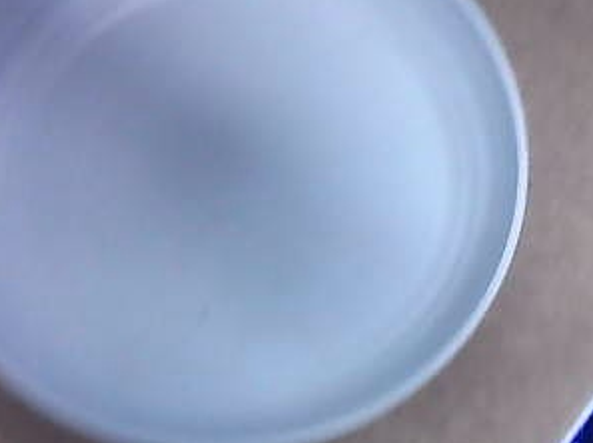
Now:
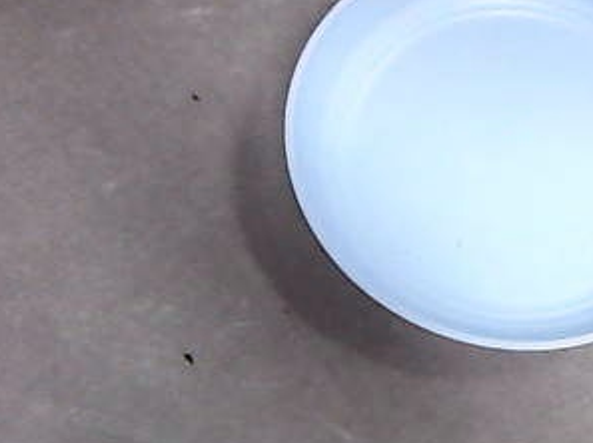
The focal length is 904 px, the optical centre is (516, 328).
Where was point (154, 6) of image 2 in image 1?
out of view
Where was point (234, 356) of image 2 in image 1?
out of view
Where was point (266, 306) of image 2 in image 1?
out of view
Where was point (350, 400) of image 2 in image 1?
out of view
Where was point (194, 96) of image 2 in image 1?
out of view
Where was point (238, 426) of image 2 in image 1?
out of view
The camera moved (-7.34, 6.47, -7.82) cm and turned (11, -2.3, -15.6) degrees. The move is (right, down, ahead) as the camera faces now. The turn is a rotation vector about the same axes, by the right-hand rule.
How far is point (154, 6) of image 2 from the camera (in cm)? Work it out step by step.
In image 1: out of view, so can't triangulate
Estimated depth ~ 42.3 cm
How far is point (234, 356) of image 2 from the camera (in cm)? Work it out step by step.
In image 1: out of view, so can't triangulate
Estimated depth ~ 37.5 cm
